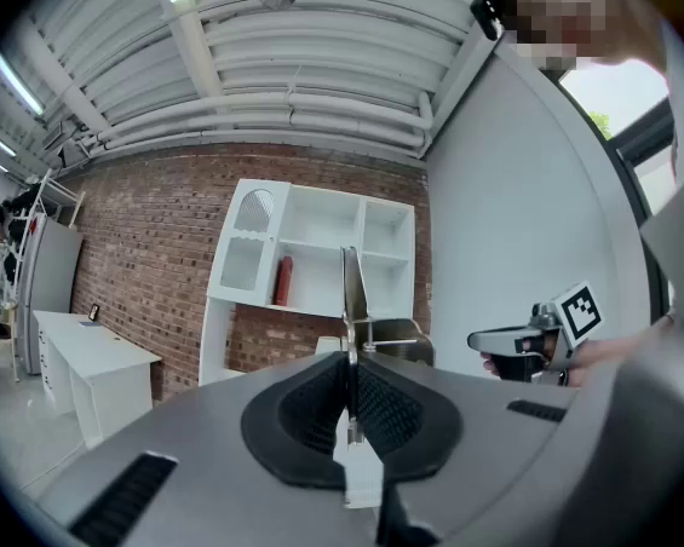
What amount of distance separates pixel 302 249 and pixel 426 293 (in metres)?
0.895

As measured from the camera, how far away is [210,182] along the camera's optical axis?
1165 mm

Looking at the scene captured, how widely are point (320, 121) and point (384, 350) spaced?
1449 millimetres

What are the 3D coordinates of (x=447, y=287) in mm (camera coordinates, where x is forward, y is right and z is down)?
(1076, 676, 94)

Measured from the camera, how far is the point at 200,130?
41.88 inches

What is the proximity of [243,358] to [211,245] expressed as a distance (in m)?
0.781

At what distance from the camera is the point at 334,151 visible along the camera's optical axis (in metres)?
1.340

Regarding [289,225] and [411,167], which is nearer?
[289,225]

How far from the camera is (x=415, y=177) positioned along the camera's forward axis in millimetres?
1399

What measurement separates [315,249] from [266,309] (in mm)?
494

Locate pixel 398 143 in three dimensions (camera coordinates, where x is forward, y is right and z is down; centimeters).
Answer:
(122.2, 44.8, -103.5)

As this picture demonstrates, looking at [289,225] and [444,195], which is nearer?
[289,225]

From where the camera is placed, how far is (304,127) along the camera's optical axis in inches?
44.14

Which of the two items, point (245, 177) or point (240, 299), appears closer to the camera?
point (240, 299)

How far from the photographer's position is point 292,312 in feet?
3.572

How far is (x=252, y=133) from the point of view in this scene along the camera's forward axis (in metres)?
1.132

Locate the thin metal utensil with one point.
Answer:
[354, 289]

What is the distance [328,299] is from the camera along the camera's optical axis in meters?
1.066
